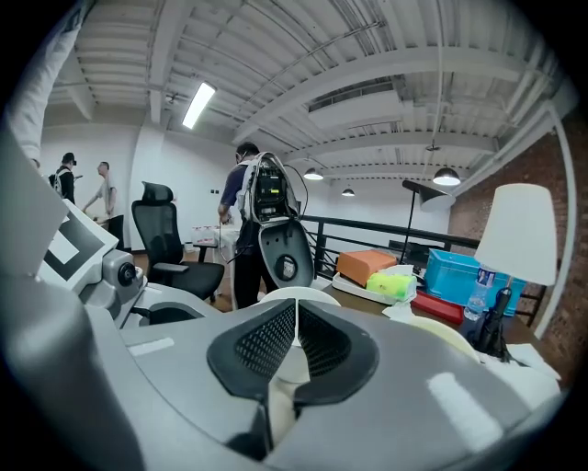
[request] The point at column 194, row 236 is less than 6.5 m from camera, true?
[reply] yes
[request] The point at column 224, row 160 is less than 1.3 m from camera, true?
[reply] no
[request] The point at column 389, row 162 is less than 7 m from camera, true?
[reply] yes
